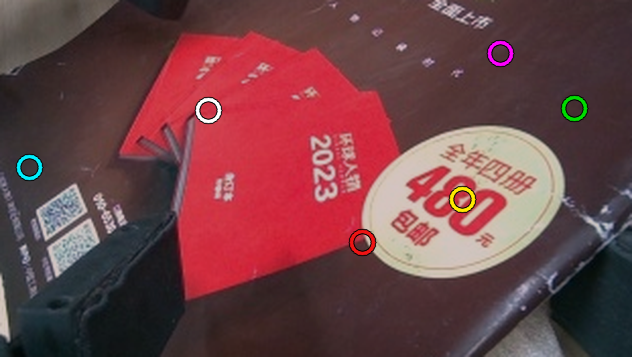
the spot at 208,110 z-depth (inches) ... 6.1
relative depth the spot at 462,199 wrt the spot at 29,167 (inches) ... -3.2
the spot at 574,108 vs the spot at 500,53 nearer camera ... spot at 574,108
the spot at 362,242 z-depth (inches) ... 3.7
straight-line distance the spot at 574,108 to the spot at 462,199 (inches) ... 1.2
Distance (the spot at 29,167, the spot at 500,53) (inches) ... 6.6
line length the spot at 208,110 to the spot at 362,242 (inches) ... 3.4
